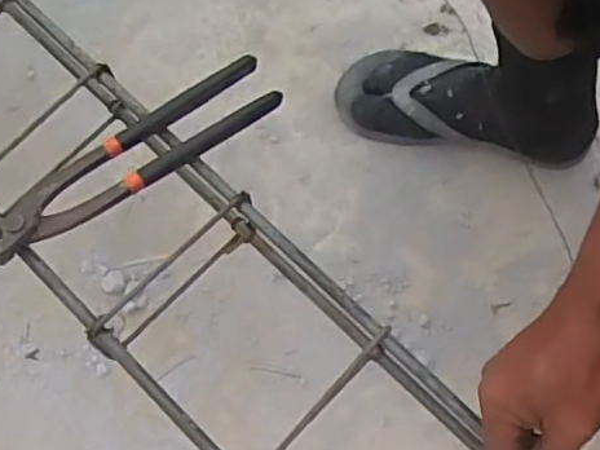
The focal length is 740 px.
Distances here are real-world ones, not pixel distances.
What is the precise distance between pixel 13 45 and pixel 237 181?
10.96 inches

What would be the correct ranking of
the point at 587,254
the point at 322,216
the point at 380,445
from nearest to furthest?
the point at 587,254, the point at 380,445, the point at 322,216

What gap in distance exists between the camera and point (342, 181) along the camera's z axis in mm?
775

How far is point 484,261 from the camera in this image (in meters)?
0.738

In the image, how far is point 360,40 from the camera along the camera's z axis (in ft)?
2.731

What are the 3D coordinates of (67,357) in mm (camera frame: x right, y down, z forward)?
(-219, 125, 695)

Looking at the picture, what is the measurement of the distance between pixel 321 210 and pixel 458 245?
14.1cm

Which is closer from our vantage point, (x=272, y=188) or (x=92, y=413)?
(x=92, y=413)

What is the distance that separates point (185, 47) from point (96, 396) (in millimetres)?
380

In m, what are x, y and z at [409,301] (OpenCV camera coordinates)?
(0.106, 0.075, 0.718)

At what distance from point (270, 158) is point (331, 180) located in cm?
6.7

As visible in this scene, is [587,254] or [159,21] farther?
[159,21]

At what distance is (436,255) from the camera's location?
73.8cm

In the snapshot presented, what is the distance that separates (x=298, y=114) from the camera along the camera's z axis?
793 mm

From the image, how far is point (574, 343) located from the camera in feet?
1.306

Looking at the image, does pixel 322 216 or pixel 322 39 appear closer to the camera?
pixel 322 216

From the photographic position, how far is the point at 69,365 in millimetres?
692

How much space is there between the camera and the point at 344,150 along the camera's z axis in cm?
78.7

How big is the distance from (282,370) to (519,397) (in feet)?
1.028

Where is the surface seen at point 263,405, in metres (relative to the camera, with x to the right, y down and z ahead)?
(-0.034, 0.167, 0.681)

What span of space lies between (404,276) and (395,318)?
0.145 feet

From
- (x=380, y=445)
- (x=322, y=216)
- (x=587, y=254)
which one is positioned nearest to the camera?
(x=587, y=254)

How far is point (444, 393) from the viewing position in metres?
0.463
